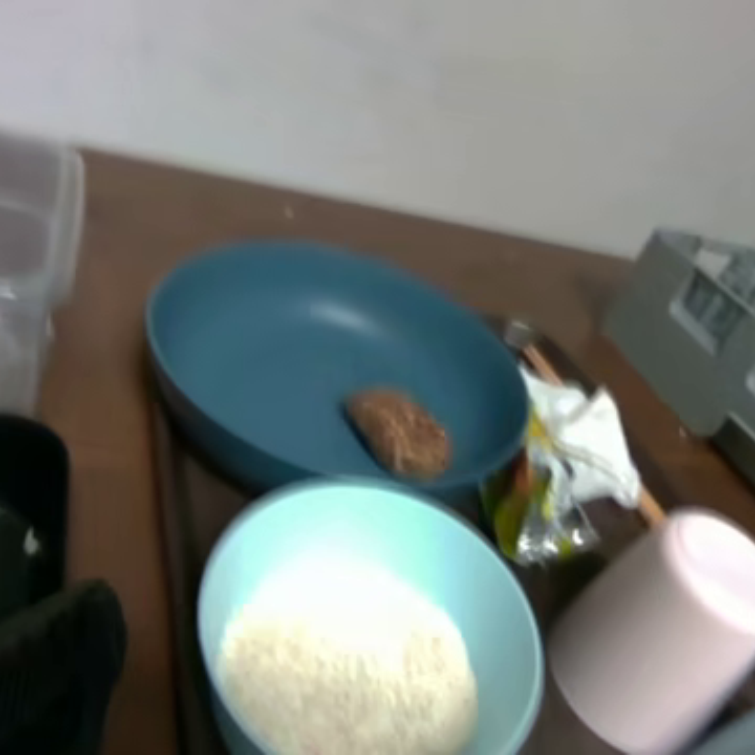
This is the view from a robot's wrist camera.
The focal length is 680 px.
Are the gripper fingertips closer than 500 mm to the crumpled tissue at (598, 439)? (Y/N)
Y
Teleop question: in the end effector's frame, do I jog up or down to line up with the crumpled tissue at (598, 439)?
To aim directly at the crumpled tissue at (598, 439), the end effector must shift, in its own frame, down.
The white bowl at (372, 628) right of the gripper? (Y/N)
N
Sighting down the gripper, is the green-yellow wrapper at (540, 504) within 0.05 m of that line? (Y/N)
N
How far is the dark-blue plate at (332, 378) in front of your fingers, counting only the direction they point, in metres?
0.29 m from the fingertips.
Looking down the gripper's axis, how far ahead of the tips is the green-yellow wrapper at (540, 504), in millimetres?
Around 182 mm to go.
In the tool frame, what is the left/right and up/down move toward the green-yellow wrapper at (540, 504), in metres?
Move 0.04 m to the right and 0.11 m down.
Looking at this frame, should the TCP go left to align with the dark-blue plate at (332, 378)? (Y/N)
Y
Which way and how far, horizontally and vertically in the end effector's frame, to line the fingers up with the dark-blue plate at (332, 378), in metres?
In the tool frame, pointing the fingers straight at the dark-blue plate at (332, 378) calls for a shift of 0.07 m to the left and 0.10 m down.
